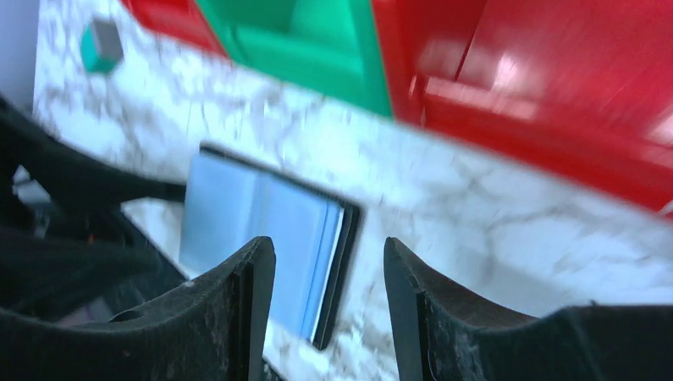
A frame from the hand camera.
Tell me the distance from the camera to the point at (35, 269). Measure in cm. -> The point at (35, 269) sits about 20.3 cm away.
Any idea how far the point at (98, 174) is from the point at (302, 308), in cm? -> About 17.8 cm.
Along the viewing direction, how far away is the point at (333, 197), in cm? -> That's 23.1 cm.
Is the point at (492, 297) more remote from the camera than the point at (98, 174)? Answer yes or no. -> no
